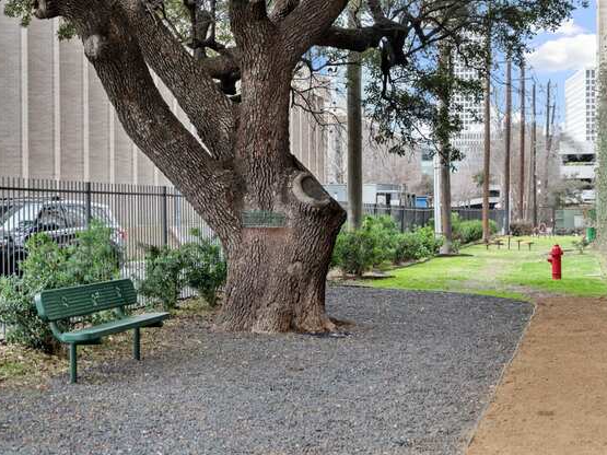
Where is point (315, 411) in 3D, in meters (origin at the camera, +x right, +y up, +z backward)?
(0.10, -1.47, -6.58)

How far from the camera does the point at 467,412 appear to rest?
6613mm

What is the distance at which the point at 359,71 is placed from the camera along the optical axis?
2010cm

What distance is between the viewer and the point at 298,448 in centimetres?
552

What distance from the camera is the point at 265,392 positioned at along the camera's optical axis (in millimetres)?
7285

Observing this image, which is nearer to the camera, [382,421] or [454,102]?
[382,421]

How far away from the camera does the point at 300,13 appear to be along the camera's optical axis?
11.2 meters

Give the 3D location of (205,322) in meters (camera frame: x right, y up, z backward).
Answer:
(-1.38, -1.33, -11.58)

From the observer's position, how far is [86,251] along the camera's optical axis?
9809 mm

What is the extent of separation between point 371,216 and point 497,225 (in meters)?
29.4

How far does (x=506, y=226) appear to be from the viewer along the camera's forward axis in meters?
51.4

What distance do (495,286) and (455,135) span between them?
137 inches

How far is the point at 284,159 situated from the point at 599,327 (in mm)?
4909

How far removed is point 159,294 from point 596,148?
2184cm

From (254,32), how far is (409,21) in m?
5.09

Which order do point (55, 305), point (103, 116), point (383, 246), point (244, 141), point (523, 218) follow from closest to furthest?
point (55, 305) → point (244, 141) → point (383, 246) → point (103, 116) → point (523, 218)

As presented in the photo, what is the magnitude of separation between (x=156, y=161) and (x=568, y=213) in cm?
5137

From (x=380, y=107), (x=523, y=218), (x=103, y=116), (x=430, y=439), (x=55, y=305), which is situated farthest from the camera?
(x=523, y=218)

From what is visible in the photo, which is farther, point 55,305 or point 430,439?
point 55,305

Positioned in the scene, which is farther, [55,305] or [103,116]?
[103,116]

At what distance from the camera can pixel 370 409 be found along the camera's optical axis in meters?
6.68

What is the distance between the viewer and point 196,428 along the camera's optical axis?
5.99 meters

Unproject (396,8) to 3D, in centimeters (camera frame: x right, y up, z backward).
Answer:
(205, 483, -1823)
